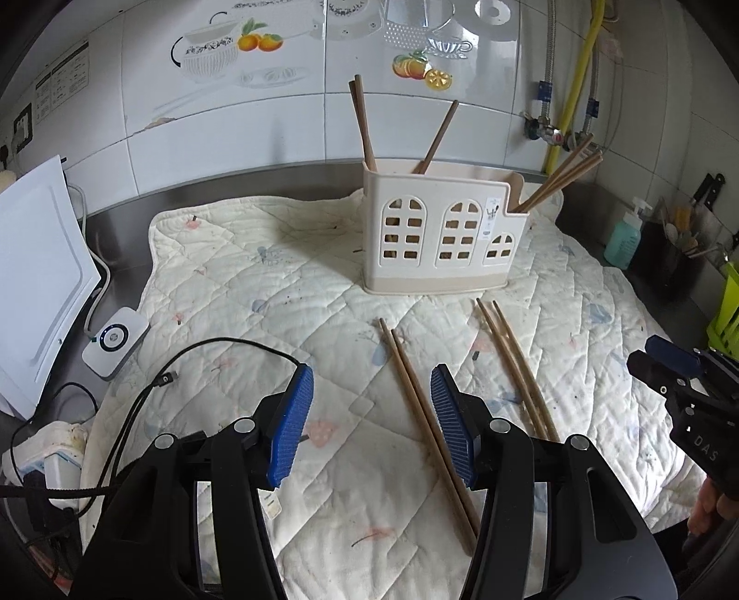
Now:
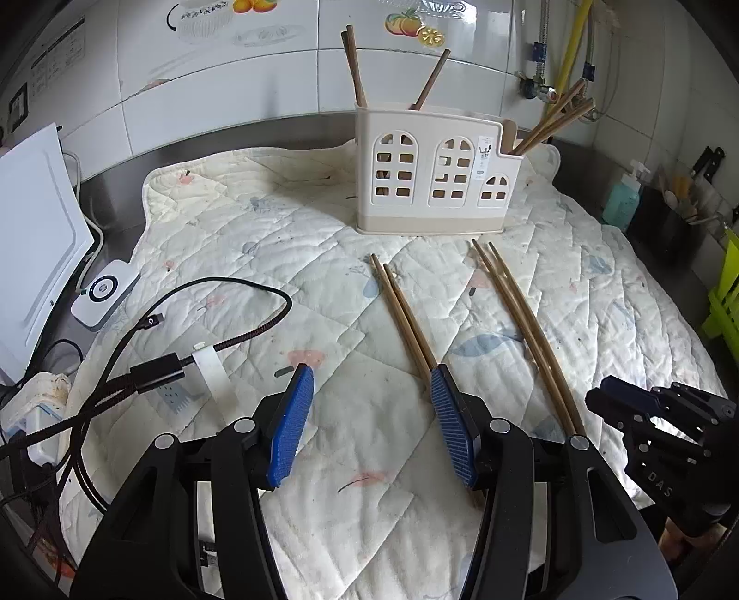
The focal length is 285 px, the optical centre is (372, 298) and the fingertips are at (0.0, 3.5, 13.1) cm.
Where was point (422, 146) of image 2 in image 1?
[431, 210]
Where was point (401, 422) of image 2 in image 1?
[407, 486]
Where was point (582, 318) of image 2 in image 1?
[580, 374]
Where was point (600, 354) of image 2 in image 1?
[595, 409]
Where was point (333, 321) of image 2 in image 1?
[344, 389]
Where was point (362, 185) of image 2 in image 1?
[370, 248]
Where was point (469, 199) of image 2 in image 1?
[475, 258]
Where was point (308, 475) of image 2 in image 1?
[325, 531]
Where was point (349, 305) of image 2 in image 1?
[359, 374]
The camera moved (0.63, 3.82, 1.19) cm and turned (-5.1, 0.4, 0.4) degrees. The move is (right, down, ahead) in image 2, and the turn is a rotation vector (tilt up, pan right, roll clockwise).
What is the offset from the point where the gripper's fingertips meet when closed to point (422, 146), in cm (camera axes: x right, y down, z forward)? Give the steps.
Match in image 1: (431, 210)
Lens distortion: too large to triangulate
Depth ≈ 24.7 cm
Right of the camera ≈ 4.9 cm
Down from the camera ≈ -14.8 cm
Offset = (right, down, depth) - fingertips = (4.9, -14.8, 24.7) - (0.0, 3.5, 13.1) = (4.9, -18.3, 11.6) cm
Between the fingers? no
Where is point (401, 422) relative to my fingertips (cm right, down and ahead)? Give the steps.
Match in image 1: (407, 486)
Lens distortion: too large to triangulate
Depth ≈ 16.9 cm
Right of the camera ≈ 1.8 cm
Down from the camera ≈ 7.9 cm
Offset = (right, down, depth) - fingertips = (1.8, 7.9, 16.9) - (0.0, 3.5, 13.1) = (1.8, 4.4, 3.8) cm
Between the fingers? no
